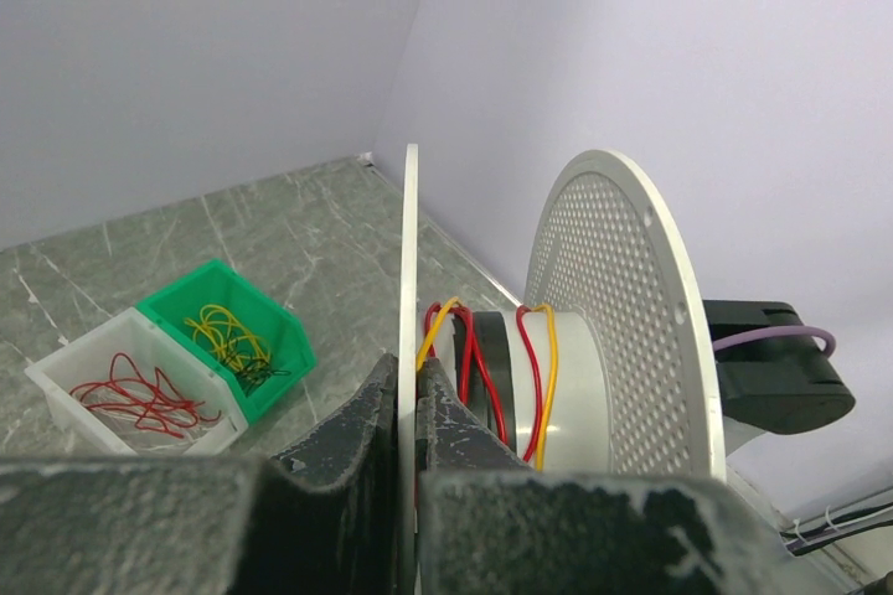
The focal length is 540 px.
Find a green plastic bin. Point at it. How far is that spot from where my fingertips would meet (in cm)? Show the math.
Where the fingertips would meet: at (414, 363), depth ≈ 14.9 cm
Green plastic bin: at (212, 285), depth ≈ 68.3 cm
Forward = object depth - fingertip depth = 68.3 - 14.9 = 53.4 cm
Right of the fingertips ≈ -28.0 cm
Down from the fingertips ≈ -3.7 cm
Straight-line distance = √(forward² + right² + down²) = √(53.4² + (-28.0)² + (-3.7)²) = 60.4 cm
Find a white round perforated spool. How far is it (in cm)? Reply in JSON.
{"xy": [610, 272], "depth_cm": 16.5}
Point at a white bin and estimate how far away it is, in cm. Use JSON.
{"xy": [75, 366], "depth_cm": 55.2}
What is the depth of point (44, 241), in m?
0.698
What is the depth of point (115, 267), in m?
0.711
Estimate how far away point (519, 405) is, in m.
0.170
